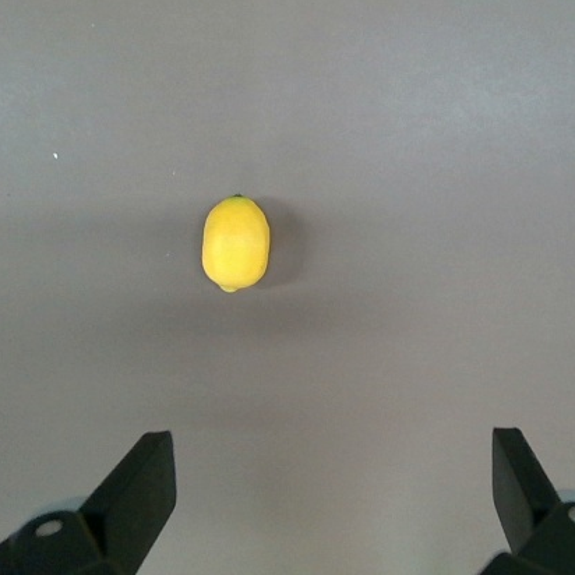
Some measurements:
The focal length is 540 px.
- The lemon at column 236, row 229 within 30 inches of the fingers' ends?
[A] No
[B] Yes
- B
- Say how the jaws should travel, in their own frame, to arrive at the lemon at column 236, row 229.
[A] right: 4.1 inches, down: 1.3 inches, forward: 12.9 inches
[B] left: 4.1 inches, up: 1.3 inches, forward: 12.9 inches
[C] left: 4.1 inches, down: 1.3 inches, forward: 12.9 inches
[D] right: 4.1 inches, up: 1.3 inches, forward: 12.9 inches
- B
